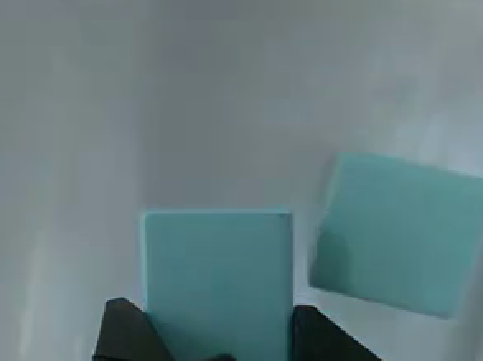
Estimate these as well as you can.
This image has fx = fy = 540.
open gripper how much for the small teal block at (404, 223), in centimeters? Digits only. -> 3.8
The small teal block at (404, 223) is how far from the camera, in centimeters? Digits only. -> 13.0
